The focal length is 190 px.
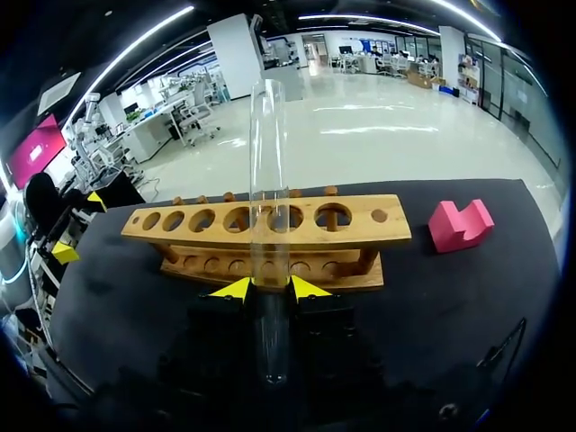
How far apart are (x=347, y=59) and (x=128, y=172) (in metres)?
6.44

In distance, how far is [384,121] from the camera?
2.08 m

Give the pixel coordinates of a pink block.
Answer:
[459,225]

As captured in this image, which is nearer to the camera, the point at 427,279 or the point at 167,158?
the point at 427,279

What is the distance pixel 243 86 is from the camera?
4001 millimetres

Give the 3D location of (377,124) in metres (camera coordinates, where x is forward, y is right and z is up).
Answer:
(2.041, 1.318, 1.103)

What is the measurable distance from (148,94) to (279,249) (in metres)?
7.16

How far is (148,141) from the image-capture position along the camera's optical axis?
2.84m

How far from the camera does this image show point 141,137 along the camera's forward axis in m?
2.66

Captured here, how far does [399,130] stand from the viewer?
6.181ft

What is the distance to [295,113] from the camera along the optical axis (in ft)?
8.82

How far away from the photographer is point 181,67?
4.18 m

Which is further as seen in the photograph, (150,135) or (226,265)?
(150,135)

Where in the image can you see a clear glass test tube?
[268, 179]

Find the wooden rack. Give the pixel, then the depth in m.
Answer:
[351,236], 0.096 m

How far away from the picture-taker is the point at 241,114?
3223 millimetres

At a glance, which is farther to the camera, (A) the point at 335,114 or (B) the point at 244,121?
(B) the point at 244,121

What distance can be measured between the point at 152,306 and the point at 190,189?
182.2 centimetres

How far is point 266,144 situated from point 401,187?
21.6cm

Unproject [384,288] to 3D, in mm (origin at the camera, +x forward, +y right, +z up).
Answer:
(141, 98, -71)
